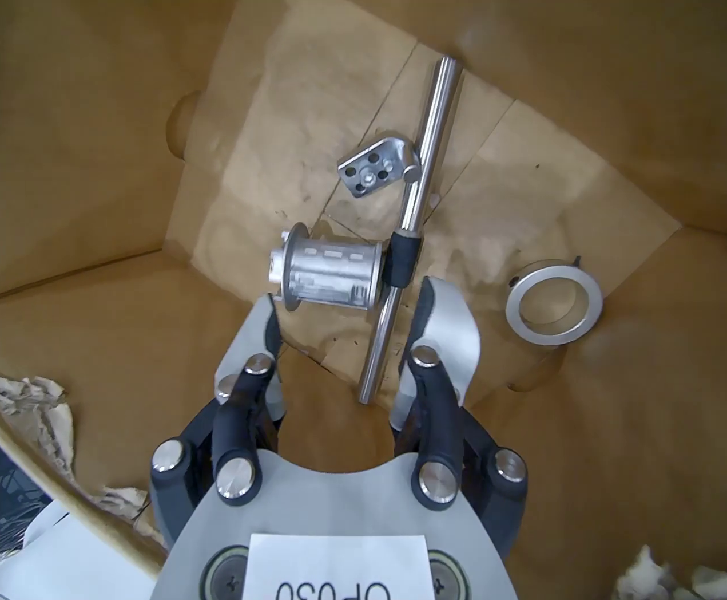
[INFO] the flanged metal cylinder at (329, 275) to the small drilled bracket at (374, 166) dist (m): 0.068
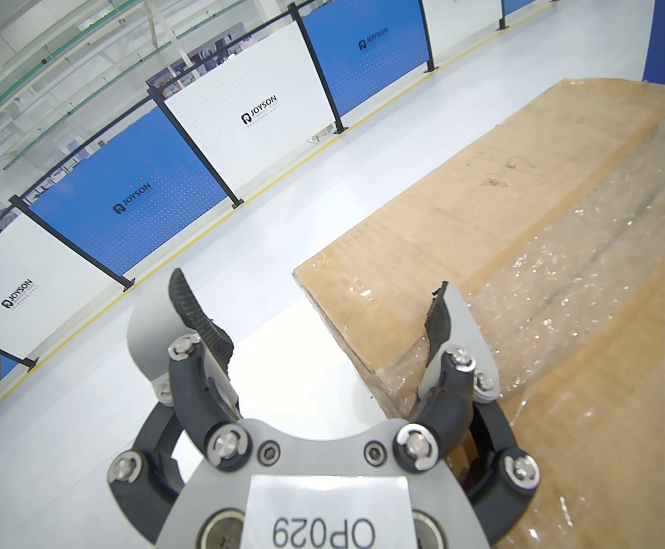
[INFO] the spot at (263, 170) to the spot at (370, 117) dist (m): 1.355
